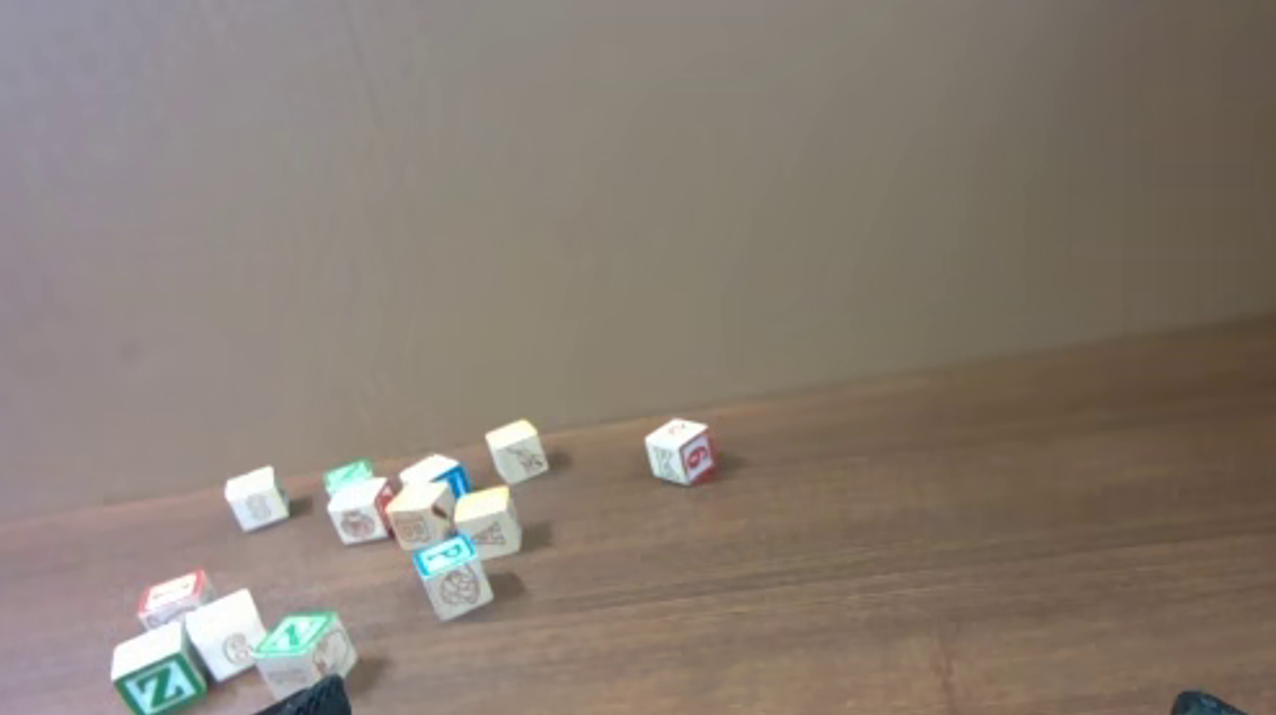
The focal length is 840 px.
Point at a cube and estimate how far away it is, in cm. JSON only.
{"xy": [158, 682], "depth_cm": 40.7}
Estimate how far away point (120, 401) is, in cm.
63.2
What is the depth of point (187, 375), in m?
0.62
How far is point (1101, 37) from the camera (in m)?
0.53
